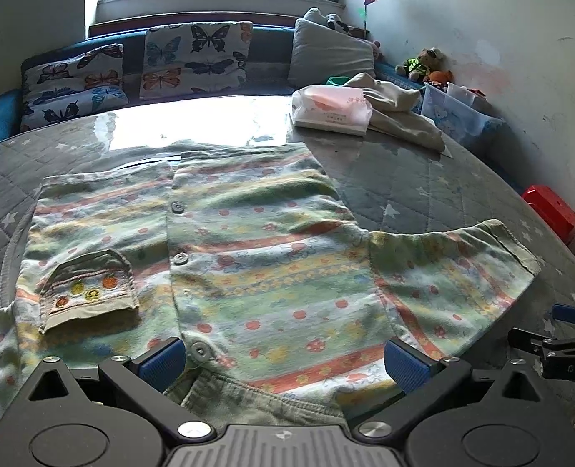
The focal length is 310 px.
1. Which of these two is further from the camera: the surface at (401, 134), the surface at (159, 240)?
the surface at (401, 134)
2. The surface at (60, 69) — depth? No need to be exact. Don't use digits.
one hundred fifteen centimetres
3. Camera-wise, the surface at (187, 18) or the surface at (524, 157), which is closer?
the surface at (524, 157)
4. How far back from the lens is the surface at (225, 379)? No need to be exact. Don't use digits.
seventeen centimetres
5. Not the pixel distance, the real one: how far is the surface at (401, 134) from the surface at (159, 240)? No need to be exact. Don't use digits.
forty-five centimetres
